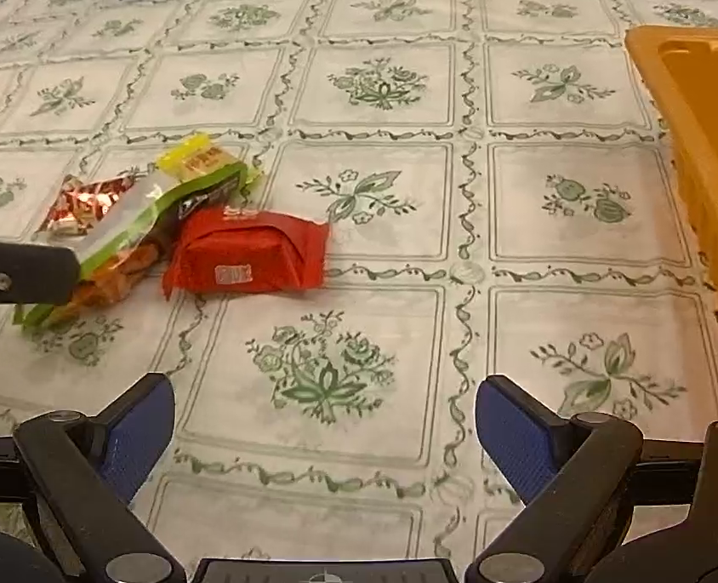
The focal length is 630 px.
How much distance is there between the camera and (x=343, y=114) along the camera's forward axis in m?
0.310

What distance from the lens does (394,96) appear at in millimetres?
315

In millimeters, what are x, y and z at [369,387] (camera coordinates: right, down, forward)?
(4, 32, 209)

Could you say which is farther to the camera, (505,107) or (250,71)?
(250,71)

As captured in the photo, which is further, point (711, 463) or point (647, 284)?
point (647, 284)

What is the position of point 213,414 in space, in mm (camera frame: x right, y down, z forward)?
(-48, 42, 208)

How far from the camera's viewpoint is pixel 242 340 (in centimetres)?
22.8

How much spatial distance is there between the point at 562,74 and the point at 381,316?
0.180m

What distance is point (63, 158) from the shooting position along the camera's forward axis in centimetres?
31.6

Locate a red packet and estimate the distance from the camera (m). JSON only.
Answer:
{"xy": [251, 254], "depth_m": 0.226}

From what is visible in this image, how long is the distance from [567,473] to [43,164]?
1.058ft

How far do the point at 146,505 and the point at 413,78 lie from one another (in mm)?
245

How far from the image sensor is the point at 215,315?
0.236 m

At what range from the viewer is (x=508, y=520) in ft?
0.572

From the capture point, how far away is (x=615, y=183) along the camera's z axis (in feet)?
0.844

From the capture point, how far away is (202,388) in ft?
0.705

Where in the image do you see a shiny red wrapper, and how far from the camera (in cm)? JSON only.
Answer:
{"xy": [86, 202], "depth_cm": 26.6}

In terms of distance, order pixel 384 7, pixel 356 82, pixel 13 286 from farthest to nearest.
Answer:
pixel 384 7, pixel 356 82, pixel 13 286

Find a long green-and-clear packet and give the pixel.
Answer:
(121, 242)

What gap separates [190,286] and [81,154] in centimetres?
14.2

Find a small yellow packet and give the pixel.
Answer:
(207, 159)
